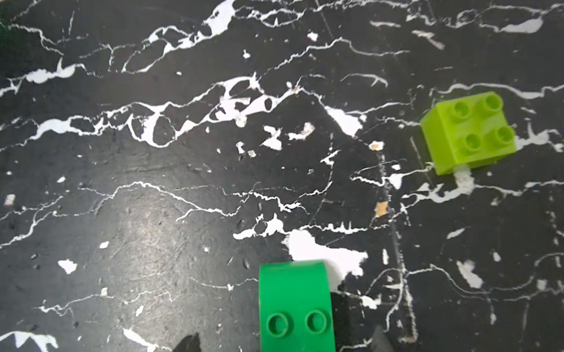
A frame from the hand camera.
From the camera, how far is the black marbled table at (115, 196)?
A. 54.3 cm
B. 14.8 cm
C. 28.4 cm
B
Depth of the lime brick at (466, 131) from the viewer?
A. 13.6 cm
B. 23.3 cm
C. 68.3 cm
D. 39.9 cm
A
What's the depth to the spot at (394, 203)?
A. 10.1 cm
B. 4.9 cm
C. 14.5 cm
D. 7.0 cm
C
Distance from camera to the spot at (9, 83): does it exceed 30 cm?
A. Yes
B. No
B
